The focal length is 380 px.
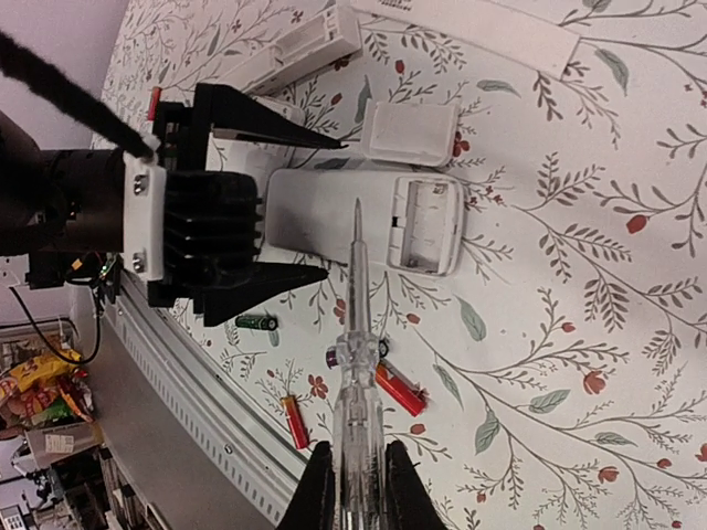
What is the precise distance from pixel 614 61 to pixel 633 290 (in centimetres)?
11.2

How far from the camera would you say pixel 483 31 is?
0.172 m

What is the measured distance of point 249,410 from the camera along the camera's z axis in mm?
308

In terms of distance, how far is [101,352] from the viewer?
55.6 centimetres

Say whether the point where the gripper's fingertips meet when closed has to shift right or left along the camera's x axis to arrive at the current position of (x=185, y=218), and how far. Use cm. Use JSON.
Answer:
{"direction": "left", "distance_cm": 7.6}

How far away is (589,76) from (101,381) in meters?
0.811

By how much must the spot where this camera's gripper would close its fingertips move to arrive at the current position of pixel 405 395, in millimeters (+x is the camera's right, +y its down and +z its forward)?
(28, 25, 116)

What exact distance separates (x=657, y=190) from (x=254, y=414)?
1.083 ft

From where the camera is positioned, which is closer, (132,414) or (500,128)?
(500,128)

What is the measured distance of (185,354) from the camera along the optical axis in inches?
14.48

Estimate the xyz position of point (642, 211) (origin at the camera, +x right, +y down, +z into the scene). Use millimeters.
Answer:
(132, -24, 138)

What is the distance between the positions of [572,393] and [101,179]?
10.09 inches

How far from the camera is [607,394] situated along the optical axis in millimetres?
151

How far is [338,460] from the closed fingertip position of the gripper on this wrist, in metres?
0.017

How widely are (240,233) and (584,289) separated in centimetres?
16.5

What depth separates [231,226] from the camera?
16.5 centimetres

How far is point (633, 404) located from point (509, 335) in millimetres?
77

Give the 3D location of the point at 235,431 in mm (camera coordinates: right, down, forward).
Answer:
(-114, 161, 324)

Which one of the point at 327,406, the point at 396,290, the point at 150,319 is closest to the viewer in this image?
the point at 396,290

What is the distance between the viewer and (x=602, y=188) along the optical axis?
14.9 centimetres

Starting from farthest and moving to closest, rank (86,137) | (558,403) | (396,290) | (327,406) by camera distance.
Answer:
1. (86,137)
2. (327,406)
3. (396,290)
4. (558,403)

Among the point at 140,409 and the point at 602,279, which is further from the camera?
the point at 140,409

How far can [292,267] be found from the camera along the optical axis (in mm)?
218

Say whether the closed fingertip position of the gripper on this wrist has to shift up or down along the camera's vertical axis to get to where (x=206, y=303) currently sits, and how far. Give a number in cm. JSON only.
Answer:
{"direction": "up", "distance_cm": 3.2}

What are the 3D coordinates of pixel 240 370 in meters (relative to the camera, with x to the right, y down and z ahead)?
(-0.100, 0.094, 0.310)

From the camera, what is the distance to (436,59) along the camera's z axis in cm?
19.1

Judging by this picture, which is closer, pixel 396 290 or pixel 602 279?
pixel 602 279
